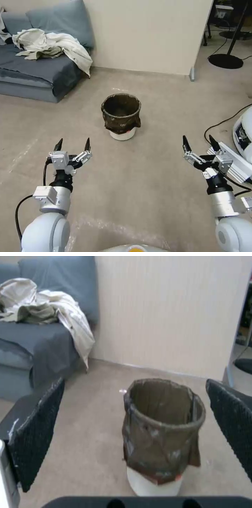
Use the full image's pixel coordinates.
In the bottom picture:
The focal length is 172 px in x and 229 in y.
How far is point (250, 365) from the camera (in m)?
1.719
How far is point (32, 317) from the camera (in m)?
1.078
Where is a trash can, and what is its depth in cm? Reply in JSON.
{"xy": [161, 434], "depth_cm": 44.8}
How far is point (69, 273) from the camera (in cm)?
125.9
